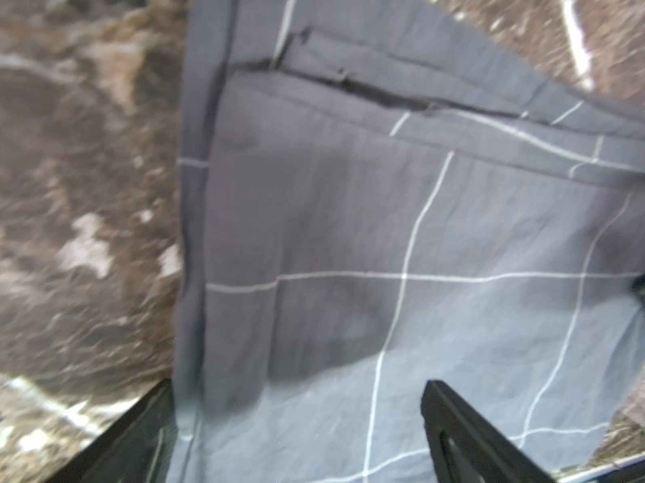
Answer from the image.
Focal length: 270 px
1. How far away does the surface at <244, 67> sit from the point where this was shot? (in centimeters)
7.5 cm
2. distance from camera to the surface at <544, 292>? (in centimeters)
12.9 cm
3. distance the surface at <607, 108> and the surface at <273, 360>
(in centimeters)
16.5 cm
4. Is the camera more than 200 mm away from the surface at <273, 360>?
no
